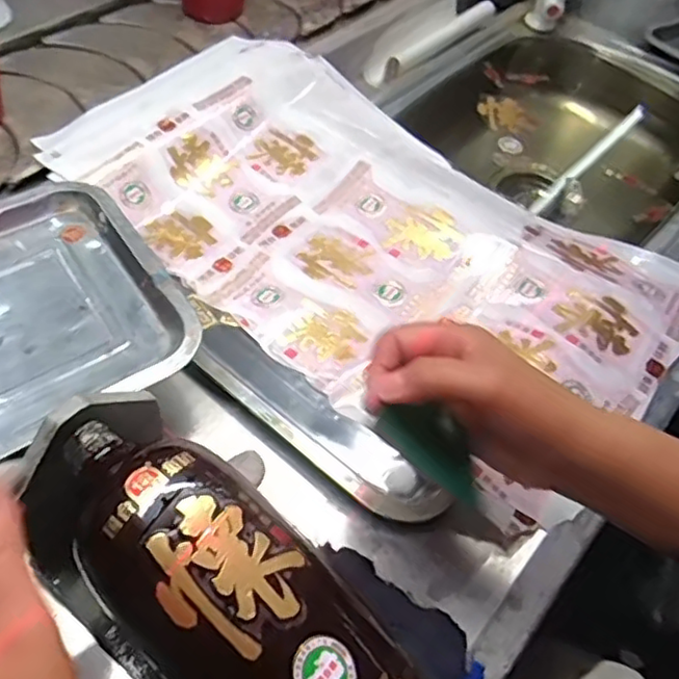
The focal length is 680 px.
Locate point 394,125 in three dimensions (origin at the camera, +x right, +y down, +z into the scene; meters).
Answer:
(0.055, -0.225, 0.708)

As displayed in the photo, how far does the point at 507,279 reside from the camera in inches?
23.18

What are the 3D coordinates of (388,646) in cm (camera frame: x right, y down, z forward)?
(2.0, 13.7, 31.1)

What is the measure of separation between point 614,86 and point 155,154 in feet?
2.142

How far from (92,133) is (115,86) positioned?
0.359 ft

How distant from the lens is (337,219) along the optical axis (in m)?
0.618

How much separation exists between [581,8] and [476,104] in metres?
0.299

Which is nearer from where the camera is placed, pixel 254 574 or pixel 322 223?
pixel 254 574

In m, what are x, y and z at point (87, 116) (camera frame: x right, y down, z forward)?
(-0.237, -0.209, 0.604)

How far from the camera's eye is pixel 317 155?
663 mm

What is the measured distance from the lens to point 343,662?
0.283 meters

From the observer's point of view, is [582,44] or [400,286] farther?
[582,44]

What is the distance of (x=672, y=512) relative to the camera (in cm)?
36.4

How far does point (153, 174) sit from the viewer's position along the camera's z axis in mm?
599

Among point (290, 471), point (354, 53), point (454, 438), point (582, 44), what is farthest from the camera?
point (582, 44)

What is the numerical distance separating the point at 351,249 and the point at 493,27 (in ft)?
1.559

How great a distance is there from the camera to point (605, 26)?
950 millimetres

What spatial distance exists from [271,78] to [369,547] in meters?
0.493

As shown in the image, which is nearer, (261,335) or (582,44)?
(261,335)

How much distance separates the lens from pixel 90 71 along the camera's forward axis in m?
0.684

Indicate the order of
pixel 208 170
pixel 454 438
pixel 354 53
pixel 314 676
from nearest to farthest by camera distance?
pixel 314 676 → pixel 454 438 → pixel 208 170 → pixel 354 53

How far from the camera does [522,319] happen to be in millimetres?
558

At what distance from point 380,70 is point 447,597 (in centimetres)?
62.1
